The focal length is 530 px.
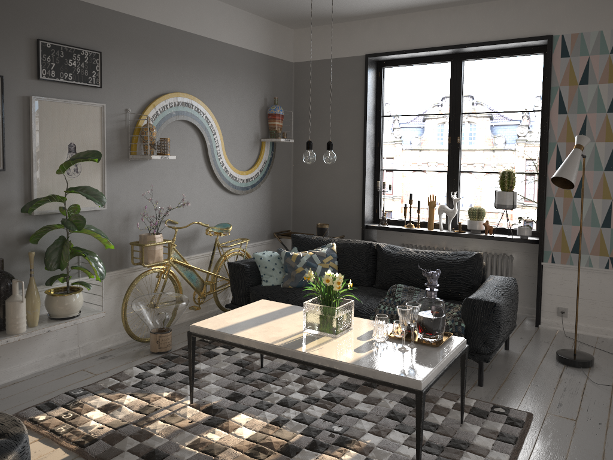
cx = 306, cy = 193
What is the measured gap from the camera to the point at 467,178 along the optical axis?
35871mm

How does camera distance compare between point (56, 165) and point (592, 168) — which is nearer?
point (56, 165)

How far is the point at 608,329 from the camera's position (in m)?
4.55

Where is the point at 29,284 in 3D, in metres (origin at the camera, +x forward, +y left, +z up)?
(3.39, 1.77, -0.58)

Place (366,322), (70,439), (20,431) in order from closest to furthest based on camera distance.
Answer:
(20,431)
(70,439)
(366,322)

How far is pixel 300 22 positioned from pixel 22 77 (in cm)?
314

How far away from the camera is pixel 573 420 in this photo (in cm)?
309

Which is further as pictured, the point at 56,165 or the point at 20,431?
the point at 56,165

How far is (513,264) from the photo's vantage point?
5230 millimetres

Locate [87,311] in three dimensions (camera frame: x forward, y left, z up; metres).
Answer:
(3.78, 1.56, -0.84)

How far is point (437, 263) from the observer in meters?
4.21

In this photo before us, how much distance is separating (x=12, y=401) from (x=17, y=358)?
0.40m

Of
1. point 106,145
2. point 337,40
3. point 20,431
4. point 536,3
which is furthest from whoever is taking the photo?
point 337,40

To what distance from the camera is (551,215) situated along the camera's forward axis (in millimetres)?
4770

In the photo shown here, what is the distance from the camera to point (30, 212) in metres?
3.40

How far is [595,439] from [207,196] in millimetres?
3581

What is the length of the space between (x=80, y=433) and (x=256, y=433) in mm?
935

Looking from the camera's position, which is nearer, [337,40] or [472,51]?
[472,51]

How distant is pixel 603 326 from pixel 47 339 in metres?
4.48

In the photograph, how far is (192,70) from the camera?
4.82m

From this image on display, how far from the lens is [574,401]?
3.33m

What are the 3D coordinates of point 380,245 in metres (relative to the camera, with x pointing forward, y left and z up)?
(4.54, -0.63, -0.45)

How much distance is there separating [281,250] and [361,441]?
6.83 ft
